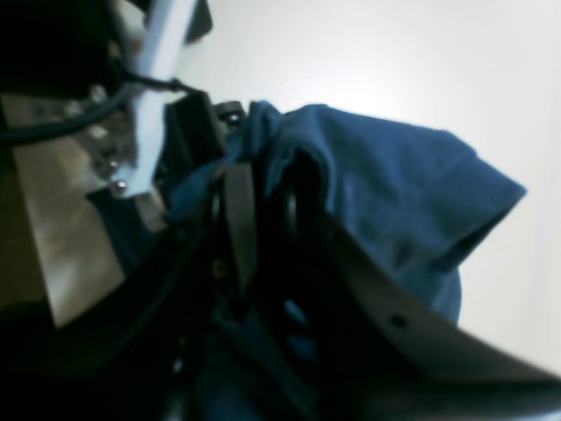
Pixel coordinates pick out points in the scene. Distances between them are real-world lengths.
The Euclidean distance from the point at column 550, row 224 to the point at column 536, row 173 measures 4 cm.
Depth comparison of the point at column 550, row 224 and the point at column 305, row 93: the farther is the point at column 550, row 224.
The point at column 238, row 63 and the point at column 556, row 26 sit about 28 cm from each other.
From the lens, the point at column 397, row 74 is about 24 cm away.
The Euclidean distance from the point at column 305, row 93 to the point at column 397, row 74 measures 7 cm.
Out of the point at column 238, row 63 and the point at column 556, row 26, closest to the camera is the point at column 238, row 63.
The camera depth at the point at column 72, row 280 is 17 cm.
